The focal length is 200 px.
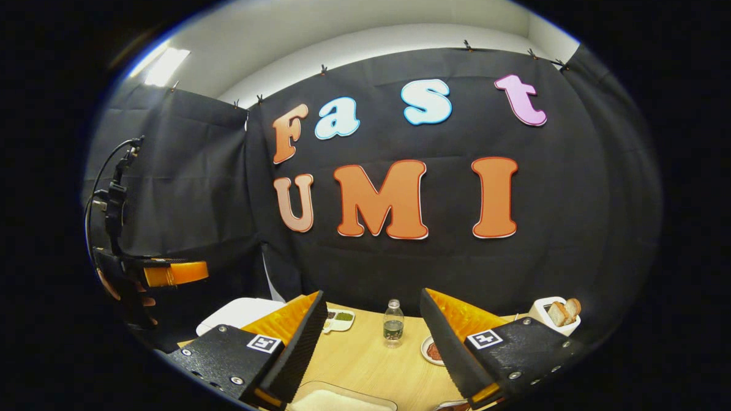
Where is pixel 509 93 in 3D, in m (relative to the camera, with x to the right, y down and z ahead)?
(0.544, -0.488, 0.475)

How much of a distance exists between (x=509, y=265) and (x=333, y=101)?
1.019 m

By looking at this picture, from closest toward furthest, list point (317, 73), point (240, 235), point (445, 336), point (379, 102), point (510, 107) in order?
point (445, 336) < point (510, 107) < point (379, 102) < point (317, 73) < point (240, 235)

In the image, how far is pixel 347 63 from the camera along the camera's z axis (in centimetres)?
73.9

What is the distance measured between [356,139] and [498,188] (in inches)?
22.03

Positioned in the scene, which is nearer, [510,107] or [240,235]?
[510,107]

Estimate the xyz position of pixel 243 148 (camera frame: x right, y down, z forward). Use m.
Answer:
(-0.737, -0.390, 0.975)

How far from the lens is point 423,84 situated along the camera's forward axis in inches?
24.10

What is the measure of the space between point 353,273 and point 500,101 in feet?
3.214

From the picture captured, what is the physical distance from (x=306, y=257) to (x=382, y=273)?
0.389m

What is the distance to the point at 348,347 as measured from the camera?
0.469m

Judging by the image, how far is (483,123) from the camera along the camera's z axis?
0.537m

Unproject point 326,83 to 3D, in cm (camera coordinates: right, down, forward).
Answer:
(-19.5, -68.6, 78.7)

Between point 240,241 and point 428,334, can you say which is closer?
point 428,334

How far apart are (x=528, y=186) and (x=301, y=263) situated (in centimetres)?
103.9

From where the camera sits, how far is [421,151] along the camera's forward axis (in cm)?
63.5

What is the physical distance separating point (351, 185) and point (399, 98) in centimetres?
43.6

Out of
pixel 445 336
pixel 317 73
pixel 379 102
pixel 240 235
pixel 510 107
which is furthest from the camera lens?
pixel 240 235

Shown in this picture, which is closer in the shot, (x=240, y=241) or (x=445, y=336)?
(x=445, y=336)

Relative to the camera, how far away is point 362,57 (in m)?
0.713

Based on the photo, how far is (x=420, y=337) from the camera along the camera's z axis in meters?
0.493

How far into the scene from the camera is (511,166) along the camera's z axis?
1.659 ft

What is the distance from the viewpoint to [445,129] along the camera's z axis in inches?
23.47
